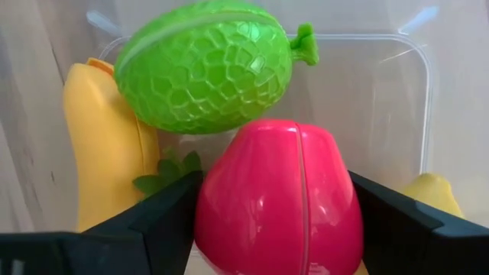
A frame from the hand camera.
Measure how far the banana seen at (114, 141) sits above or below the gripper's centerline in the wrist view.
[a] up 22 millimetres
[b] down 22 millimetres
a
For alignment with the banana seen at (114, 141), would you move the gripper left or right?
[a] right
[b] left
b
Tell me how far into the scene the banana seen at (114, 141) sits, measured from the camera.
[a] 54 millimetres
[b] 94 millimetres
b
